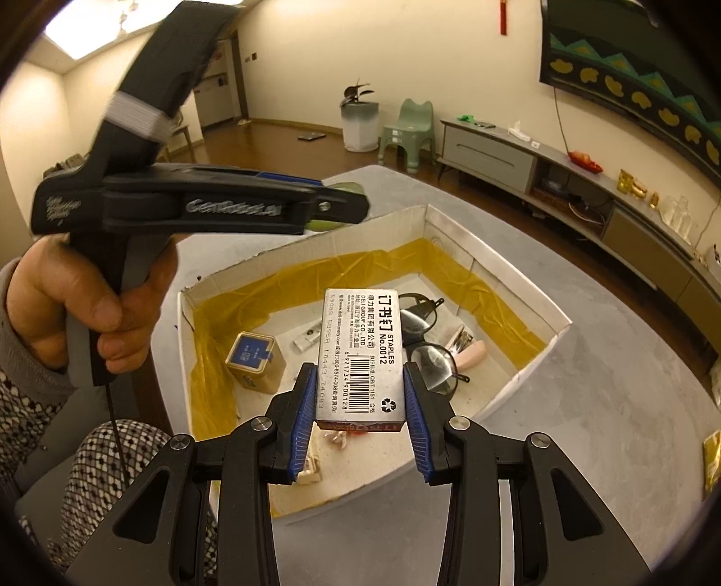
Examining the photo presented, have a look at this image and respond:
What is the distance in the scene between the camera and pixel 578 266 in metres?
1.112

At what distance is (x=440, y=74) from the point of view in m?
1.451

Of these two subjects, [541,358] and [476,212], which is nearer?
[541,358]

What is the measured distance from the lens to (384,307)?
0.133 meters

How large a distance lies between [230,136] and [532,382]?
458.7cm

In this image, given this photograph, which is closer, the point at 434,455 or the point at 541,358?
the point at 434,455

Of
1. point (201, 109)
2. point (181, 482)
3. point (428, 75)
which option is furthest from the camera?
point (201, 109)

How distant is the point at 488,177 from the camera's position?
1.405 meters

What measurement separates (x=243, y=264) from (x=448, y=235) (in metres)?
0.230

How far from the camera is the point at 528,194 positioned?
1262 millimetres

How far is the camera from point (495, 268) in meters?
0.260

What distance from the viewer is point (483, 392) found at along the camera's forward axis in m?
0.277

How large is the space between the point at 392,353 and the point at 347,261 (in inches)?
8.55

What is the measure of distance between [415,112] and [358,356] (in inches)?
84.23

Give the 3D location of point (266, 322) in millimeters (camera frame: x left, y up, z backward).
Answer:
(108, -29, -324)

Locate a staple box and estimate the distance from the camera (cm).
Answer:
[359, 356], 11.8 cm

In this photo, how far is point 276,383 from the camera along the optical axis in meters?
0.290

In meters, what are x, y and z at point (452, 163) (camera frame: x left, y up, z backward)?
(-0.613, 0.863, -1.560)
